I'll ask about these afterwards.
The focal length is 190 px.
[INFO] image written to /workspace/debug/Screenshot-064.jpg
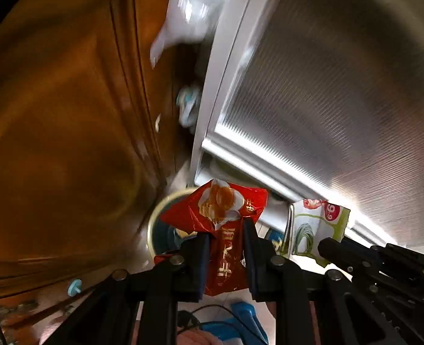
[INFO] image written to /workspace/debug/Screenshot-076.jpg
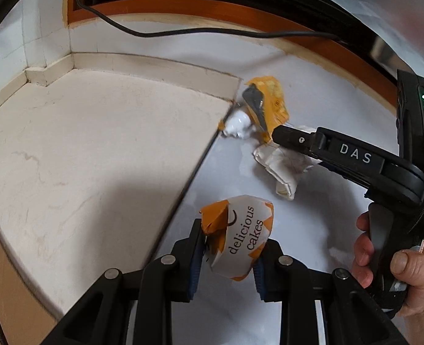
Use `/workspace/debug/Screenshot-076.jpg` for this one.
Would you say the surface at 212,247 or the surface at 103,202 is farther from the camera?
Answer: The surface at 103,202.
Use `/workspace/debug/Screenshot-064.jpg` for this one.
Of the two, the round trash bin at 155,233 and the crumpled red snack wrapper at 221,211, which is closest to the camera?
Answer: The crumpled red snack wrapper.
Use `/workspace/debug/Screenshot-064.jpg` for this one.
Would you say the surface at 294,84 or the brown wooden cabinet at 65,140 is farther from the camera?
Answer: The surface at 294,84.
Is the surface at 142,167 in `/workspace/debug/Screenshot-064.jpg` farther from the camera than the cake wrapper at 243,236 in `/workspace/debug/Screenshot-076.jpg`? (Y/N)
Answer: Y.
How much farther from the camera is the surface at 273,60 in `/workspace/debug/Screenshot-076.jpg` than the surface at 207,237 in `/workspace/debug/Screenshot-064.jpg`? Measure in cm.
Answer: 10.4 cm.
